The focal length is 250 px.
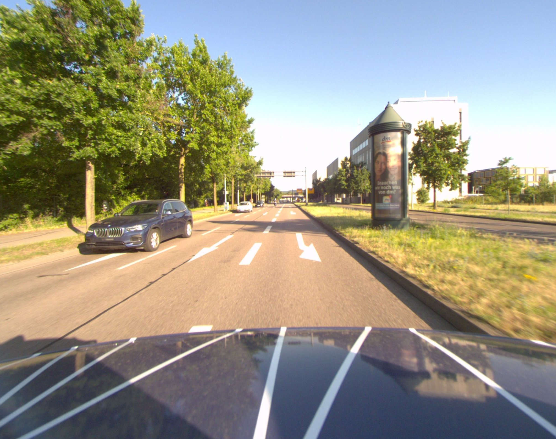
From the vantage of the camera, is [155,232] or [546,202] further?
[546,202]

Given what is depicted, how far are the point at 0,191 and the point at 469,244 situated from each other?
20966mm

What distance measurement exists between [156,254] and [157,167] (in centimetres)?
2389

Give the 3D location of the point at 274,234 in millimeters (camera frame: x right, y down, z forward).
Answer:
(-113, 695, 12047)

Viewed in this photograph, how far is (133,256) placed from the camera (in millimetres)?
8446

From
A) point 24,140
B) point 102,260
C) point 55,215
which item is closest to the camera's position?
point 102,260

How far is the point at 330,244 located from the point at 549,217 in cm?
2118

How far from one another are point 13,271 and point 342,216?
15.3 metres

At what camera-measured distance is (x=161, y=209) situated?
9592 millimetres

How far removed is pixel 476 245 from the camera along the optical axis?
22.9ft

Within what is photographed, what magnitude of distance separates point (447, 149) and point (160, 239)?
32762mm

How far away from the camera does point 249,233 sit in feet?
42.1

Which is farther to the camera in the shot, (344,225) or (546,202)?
(546,202)

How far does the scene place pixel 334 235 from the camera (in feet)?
33.8

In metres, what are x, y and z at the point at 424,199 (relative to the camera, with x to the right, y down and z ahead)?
(31.53, -4.36, 52.80)

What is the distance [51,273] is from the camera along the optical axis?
6922mm

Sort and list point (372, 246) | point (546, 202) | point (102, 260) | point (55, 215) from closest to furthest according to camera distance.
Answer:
1. point (372, 246)
2. point (102, 260)
3. point (55, 215)
4. point (546, 202)

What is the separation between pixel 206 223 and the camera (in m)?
19.2

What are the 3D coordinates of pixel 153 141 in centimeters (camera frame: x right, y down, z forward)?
(-678, -429, 1359)

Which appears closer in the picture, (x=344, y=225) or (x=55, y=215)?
(x=344, y=225)

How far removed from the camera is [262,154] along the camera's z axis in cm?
3968

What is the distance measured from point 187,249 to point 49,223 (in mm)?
11341

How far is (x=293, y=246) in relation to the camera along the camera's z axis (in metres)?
8.90
